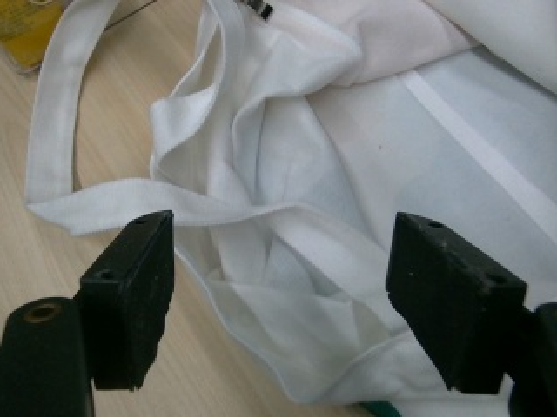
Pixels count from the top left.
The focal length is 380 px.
Is the distance from the camera to the handle strap at 51,112 greater than the distance to the surface at 124,259? Return JSON. Answer: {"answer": true}
Can you measure the surface at 301,388 to the bag at 415,131? Answer in cm. No need to be exact. Return JSON. Answer: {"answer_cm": 15}
Could you check if the bag at 415,131 is closer to the camera than 10 cm? Return JSON. Answer: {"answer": false}
What is the direct line distance between the handle strap at 51,112 and the surface at 340,89? Answer in cm. No need to be exact. Return JSON. Answer: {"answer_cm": 17}
How distant is the surface at 476,150 from the surface at 124,259? Answer in cm. No need to be exact. Return JSON. Answer: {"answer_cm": 20}
From the camera, how far is the surface at 340,89? Answer in cm. No need to be exact. Return JSON. Answer: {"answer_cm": 23}
How much distance separates the camera from the surface at 301,388? Answer in cm. No need to be exact. Return JSON. Answer: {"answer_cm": 14}
